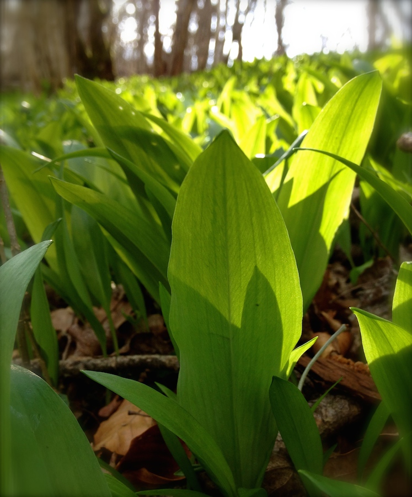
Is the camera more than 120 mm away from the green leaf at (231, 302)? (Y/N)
Y
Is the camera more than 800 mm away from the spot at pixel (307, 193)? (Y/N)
N
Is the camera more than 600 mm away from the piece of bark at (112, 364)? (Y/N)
N
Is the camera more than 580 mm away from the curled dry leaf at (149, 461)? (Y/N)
N
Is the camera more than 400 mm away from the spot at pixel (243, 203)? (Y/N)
N
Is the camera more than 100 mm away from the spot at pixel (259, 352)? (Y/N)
Y
